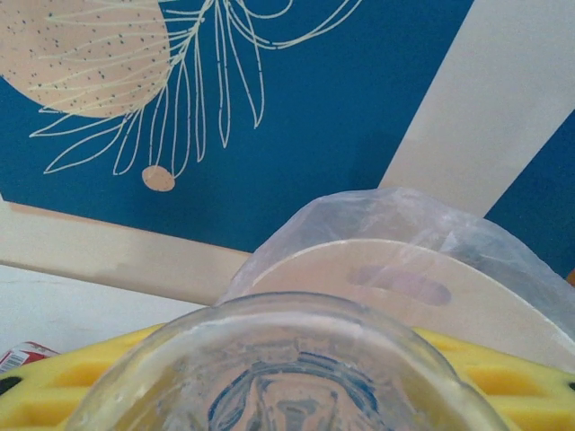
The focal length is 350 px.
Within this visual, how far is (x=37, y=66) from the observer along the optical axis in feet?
1.008

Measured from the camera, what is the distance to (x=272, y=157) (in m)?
0.353

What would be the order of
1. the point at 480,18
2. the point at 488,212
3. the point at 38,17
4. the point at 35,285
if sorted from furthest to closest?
the point at 35,285, the point at 488,212, the point at 38,17, the point at 480,18

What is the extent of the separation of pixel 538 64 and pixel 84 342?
564 millimetres

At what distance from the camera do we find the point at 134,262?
1.587 ft

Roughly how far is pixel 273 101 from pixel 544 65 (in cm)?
21.7

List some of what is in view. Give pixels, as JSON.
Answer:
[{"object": "clear plastic bottle", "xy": [287, 377]}]

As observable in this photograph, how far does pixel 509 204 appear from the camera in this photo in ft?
1.204

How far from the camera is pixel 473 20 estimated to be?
25.8cm

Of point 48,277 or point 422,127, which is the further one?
point 48,277

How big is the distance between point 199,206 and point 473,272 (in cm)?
28.4

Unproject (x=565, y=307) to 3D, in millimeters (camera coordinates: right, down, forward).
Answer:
(190, 63, 238)

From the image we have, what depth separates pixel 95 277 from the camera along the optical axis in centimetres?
51.4

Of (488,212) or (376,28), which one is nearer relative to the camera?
(376,28)

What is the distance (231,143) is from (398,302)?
0.212 m

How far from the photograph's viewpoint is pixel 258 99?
313 millimetres

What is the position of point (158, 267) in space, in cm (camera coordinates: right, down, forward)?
(-17.5, 7.1, 48.6)

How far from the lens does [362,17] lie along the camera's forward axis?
0.861ft
